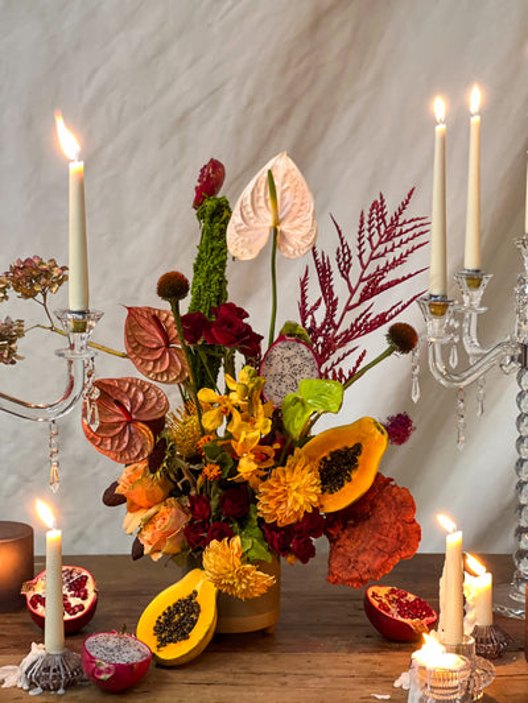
How far from the camera would you say the yellow vase at (251, 607) is?
Answer:
5.7 ft
Could you estimate how far the halved pomegranate at (70, 596) is from the camera?
Answer:
5.9 ft
Which sits in front relative to the camera, the candle holder at (52, 672) or pixel (20, 87)?
Answer:
The candle holder at (52, 672)
which one is more distant pixel (131, 136) or the halved papaya at (347, 460)
Answer:
Pixel (131, 136)
If I'm looking through this camera, how far away is pixel (132, 94)?
Answer:
8.0 ft
What's the z-distance of the halved dragon fruit at (287, 367) from the camera?
Answer:
5.6 ft
Between the halved pomegranate at (70, 596) and the yellow vase at (251, 607), how far is it?
Answer:
0.7 ft
what's the real distance the candle holder at (52, 672) to the halved dragon fruit at (287, 367)
Answer:
1.4 ft
